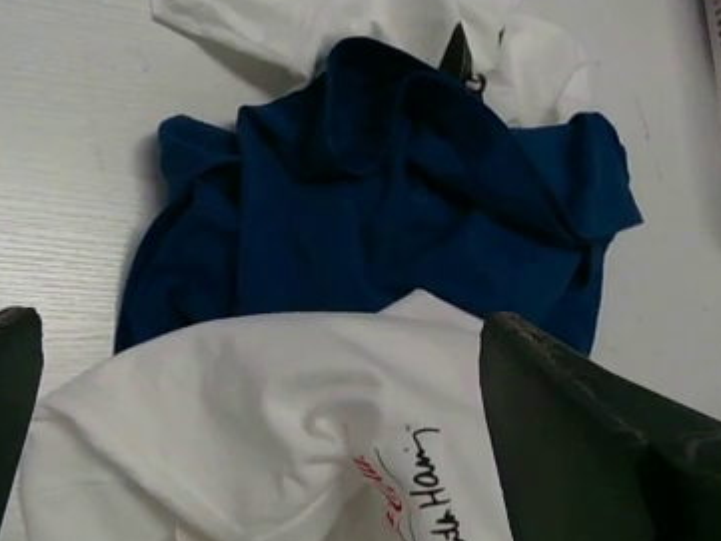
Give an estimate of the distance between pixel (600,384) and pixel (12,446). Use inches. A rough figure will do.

My estimate is 4 in.

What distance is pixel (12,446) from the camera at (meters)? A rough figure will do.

About 0.13 m from the camera.

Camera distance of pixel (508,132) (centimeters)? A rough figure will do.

Pixel (508,132) sits about 44 cm away.

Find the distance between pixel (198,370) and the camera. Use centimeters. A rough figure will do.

I'd estimate 36 cm.

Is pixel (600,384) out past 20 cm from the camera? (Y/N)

N

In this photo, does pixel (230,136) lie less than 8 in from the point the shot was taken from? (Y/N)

N

